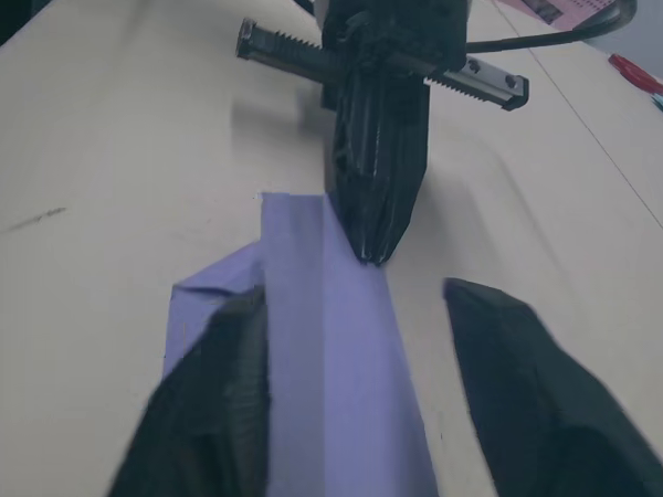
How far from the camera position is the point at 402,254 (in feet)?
0.54

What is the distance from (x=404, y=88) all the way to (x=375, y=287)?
0.07m

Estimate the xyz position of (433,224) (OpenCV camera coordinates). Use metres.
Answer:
(0.044, -0.010, 0.186)

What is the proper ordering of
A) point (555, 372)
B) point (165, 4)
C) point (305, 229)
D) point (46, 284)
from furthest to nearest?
point (165, 4), point (305, 229), point (46, 284), point (555, 372)

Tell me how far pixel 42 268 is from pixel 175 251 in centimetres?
3.4

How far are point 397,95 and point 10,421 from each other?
147 mm

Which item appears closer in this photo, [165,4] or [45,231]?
[45,231]

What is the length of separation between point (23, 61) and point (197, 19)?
0.08 meters

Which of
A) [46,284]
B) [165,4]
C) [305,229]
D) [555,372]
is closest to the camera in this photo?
[555,372]

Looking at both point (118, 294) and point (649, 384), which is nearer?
point (118, 294)

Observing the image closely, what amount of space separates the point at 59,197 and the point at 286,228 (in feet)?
0.22

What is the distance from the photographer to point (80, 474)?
0.09 metres

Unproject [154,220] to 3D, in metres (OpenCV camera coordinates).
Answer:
(-0.054, -0.009, 0.131)

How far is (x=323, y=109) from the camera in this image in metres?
0.20

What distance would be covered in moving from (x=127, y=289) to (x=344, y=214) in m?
0.07

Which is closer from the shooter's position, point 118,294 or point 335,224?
point 118,294

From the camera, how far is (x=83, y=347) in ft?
0.33

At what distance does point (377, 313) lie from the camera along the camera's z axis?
138 mm

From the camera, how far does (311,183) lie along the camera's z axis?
0.543 ft

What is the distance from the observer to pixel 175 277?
0.12 meters

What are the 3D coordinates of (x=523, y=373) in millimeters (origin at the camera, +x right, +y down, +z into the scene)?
(30, 20, 67)

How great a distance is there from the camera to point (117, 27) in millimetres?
175

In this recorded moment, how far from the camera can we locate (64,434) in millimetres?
89
